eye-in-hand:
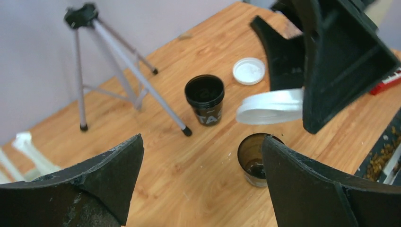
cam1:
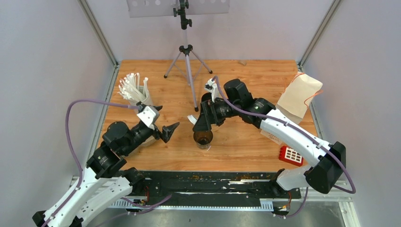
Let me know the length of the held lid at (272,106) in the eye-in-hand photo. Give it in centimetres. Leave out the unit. 6.1
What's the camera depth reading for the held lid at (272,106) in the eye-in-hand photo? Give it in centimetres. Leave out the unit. 17.9
